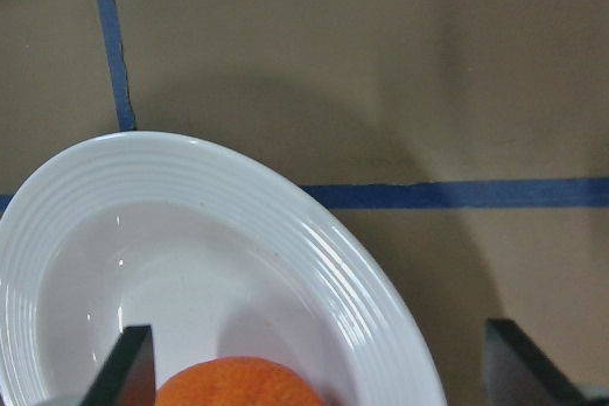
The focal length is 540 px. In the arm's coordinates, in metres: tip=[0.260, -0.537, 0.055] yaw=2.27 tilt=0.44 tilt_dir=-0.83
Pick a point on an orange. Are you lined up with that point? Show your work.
Orange: pixel (232, 386)
Where the gripper would land: (345, 297)
Offset right in the image ≈ -0.041 m
Offset up in the image ≈ -0.038 m
Image right, in the arm's axes = (cos(yaw), sin(yaw)) = (cos(2.27), sin(2.27)) = (-0.644, 0.765)
Image up, in the arm's axes = (-sin(yaw), cos(yaw)) = (-0.765, -0.644)
Move = offset right · image right + offset up · image up = -0.041 · (-0.644, 0.765) + (-0.038) · (-0.765, -0.644) = (0.055, -0.007) m
New position = tip + move = (0.260, -0.537) + (0.055, -0.007) = (0.315, -0.544) m
Length of the move = √(0.055² + (-0.007)²) = 0.055 m
Lined up (within 0.02 m)? 0.055 ≥ 0.02, so no
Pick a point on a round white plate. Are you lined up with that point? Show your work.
Round white plate: pixel (165, 231)
Where the gripper would land: (345, 297)
Offset right in the image ≈ -0.083 m
Offset up in the image ≈ 0.011 m
Image right, in the arm's axes = (cos(yaw), sin(yaw)) = (cos(2.27), sin(2.27)) = (-0.644, 0.765)
Image up, in the arm's axes = (-sin(yaw), cos(yaw)) = (-0.765, -0.644)
Move = offset right · image right + offset up · image up = -0.083 · (-0.644, 0.765) + 0.011 · (-0.765, -0.644) = (0.045, -0.071) m
New position = tip + move = (0.260, -0.537) + (0.045, -0.071) = (0.305, -0.608) m
Length of the move = √(0.045² + (-0.071)²) = 0.084 m
Lined up (within 0.02 m)? 0.084 ≥ 0.02, so no
